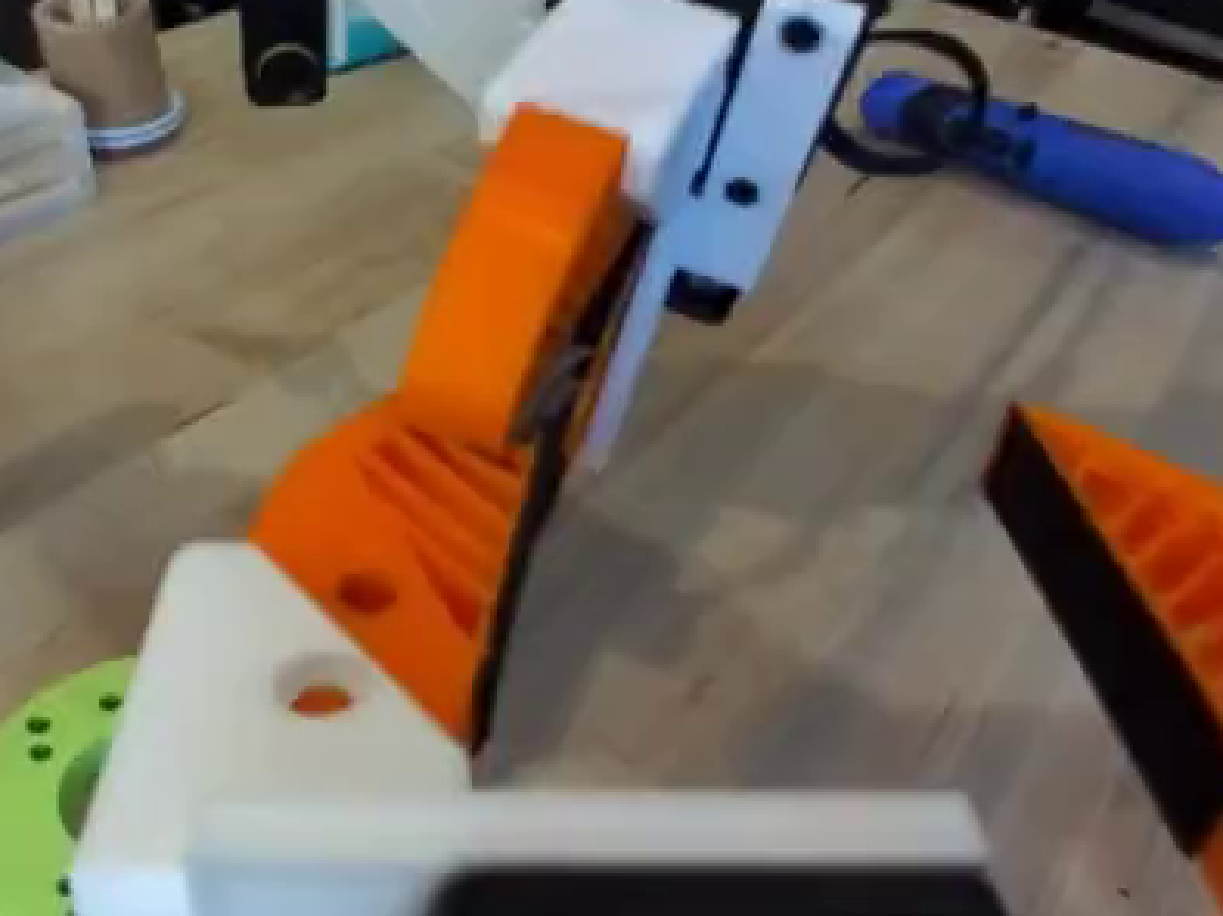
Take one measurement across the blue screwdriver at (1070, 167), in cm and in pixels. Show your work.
Physical size: about 4.3 cm
Edges: (1058, 204), (1085, 125)
Size in pixels = sqrt((1085 - 1058)^2 + (204 - 125)^2) = 83 px
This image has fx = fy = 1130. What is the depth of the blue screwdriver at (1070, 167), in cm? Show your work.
Depth = focal length * physical size / size in pixels = 1130 * 4.3 / 83 = 58.5 cm
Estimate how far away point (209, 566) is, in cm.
17.9
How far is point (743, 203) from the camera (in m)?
0.23
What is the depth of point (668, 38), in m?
0.19
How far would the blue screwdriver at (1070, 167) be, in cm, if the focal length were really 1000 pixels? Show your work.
Depth = focal length * physical size / size in pixels = 1000 * 4.3 / 83 = 51.8 cm
